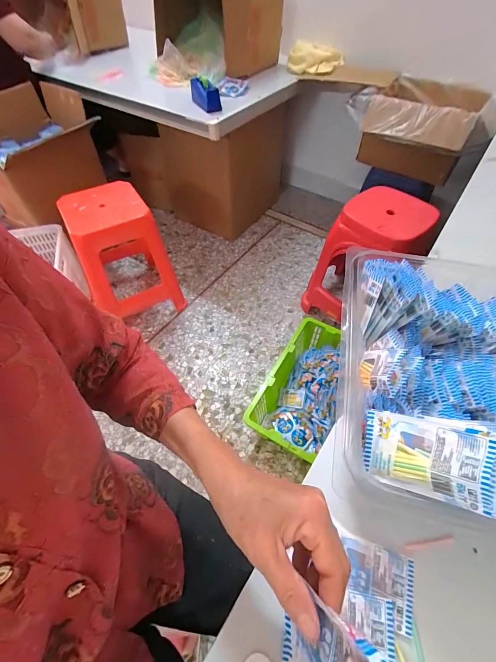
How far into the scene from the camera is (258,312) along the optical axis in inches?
54.54

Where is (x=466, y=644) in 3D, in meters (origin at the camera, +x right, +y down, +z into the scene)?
(0.216, 0.309, 0.308)

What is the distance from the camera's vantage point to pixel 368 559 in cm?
34.2

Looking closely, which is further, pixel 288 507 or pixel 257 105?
pixel 257 105

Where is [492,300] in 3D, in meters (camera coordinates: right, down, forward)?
(0.350, -0.043, 0.447)

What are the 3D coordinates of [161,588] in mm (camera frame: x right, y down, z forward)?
(-119, 352, 428)

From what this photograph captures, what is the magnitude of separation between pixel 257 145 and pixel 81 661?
1609 millimetres

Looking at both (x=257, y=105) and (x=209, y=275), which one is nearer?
(x=257, y=105)

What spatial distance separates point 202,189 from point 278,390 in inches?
43.76

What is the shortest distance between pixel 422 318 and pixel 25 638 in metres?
0.52

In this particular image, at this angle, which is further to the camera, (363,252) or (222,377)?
(222,377)

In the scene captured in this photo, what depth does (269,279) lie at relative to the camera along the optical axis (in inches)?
59.79

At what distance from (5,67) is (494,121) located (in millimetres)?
1817

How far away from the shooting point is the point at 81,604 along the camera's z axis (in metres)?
0.27

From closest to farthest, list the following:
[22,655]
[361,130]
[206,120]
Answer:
1. [22,655]
2. [206,120]
3. [361,130]

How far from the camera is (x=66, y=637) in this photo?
0.26 meters

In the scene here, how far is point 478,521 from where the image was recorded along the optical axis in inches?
14.37

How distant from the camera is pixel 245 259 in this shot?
157.4 cm

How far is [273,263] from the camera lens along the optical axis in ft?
5.08

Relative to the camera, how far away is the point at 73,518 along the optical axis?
24.8 cm

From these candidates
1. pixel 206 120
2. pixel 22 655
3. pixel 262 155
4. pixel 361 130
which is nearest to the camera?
pixel 22 655

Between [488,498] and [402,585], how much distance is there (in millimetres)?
169

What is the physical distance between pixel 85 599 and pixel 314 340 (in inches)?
41.03
